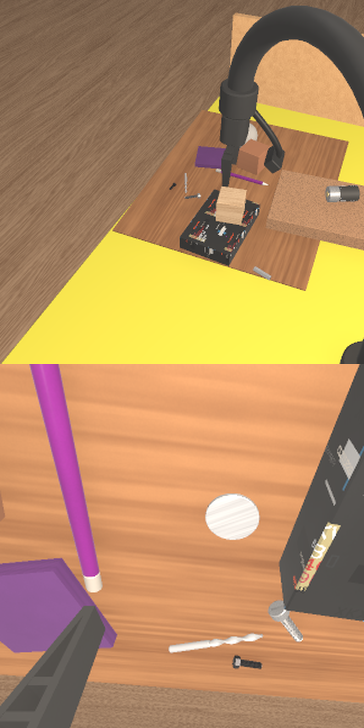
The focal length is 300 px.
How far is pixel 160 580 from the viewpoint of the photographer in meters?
0.170

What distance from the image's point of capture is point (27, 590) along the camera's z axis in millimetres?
176

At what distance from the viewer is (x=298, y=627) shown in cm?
18.0

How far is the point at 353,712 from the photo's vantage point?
75.51 inches

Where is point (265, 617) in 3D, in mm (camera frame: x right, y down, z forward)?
(52, 45, 178)

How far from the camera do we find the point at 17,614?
0.193 meters

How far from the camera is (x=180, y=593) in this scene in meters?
0.175

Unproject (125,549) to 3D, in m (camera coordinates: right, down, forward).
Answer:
(-0.026, 0.002, 0.158)

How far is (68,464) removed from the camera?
0.405 ft

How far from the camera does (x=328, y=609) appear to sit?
11.9 cm

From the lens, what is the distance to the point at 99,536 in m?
0.156
